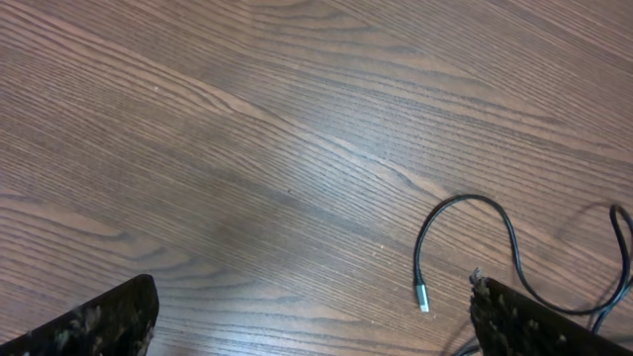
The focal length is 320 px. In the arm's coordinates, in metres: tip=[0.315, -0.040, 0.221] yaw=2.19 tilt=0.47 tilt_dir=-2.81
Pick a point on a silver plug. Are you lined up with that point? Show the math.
Silver plug: at (421, 296)
Spot straight below the gripper: (283, 209)
Offset right in the picture ≈ 0.146 m
Offset up in the picture ≈ -0.092 m
Picture right, in the arm's axes = (cos(yaw), sin(yaw)) = (cos(2.19), sin(2.19)) = (-0.580, 0.814)
Picture up, in the arm's axes = (-sin(yaw), cos(yaw)) = (-0.814, -0.580)
Move = offset right * picture right + offset up * picture up = 0.146 * (-0.580, 0.814) + (-0.092) * (-0.814, -0.580) = (-0.010, 0.172) m
Target = tip + move = (0.315, -0.040) + (-0.010, 0.172) = (0.305, 0.132) m
Distance to move = sqrt((-0.010)^2 + 0.172^2) = 0.172 m
Lined up (within 0.02 m)? 0.172 >= 0.02, so no
